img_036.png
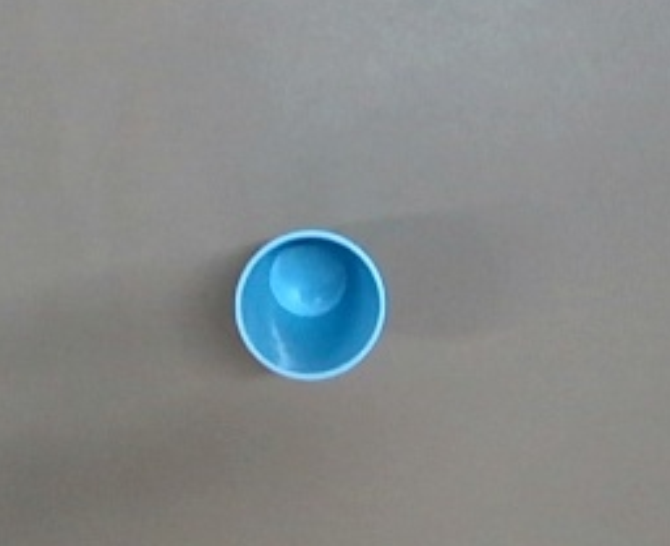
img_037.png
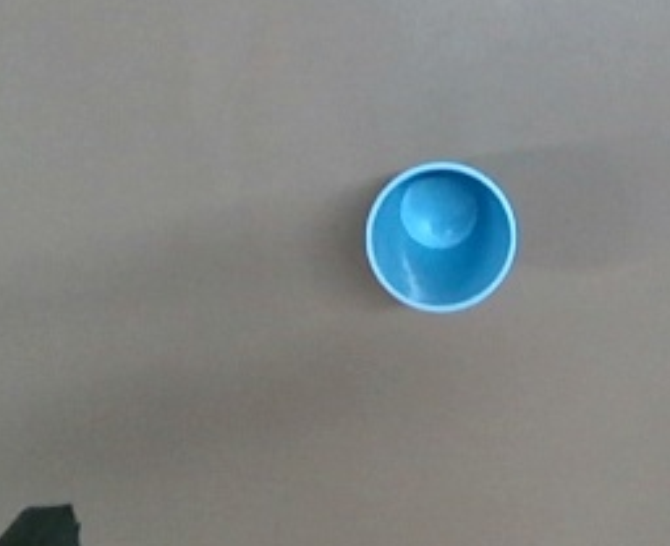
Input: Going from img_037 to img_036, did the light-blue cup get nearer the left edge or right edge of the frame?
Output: left edge
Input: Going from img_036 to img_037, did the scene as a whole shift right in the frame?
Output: yes
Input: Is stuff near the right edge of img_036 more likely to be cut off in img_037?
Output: yes
